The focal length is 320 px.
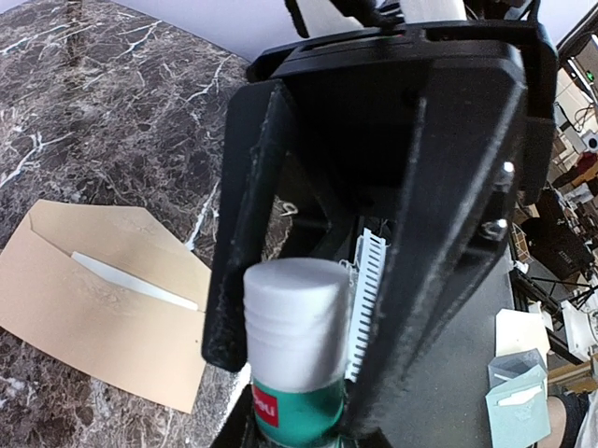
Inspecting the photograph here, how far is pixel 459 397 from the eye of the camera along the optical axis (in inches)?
14.28

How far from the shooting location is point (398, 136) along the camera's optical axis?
90 mm

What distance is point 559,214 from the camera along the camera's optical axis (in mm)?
2445

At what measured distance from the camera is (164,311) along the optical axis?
0.263m

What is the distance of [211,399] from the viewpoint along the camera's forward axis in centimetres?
24.8

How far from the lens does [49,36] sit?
1.217 feet

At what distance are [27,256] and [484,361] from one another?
0.621 m

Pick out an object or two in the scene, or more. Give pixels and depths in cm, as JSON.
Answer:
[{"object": "table", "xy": [94, 112], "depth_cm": 34.3}, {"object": "letter", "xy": [135, 281], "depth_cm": 26.2}, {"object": "glue stick", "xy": [294, 341], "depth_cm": 6.0}, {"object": "envelope", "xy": [104, 322], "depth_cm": 23.3}]

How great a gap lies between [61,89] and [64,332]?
1.078ft

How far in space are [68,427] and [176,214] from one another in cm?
23.7

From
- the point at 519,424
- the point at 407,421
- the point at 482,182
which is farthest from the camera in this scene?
the point at 519,424

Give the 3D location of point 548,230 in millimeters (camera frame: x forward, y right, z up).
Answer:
(2468, 2559, -46)

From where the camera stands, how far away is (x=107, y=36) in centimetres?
43.1

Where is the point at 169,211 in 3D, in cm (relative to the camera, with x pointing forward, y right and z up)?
(32.7, -13.0, 1.5)

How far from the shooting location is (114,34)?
440 millimetres

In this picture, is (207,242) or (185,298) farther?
(207,242)

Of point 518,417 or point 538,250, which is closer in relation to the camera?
point 518,417

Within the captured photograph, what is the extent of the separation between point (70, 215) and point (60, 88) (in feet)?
0.711
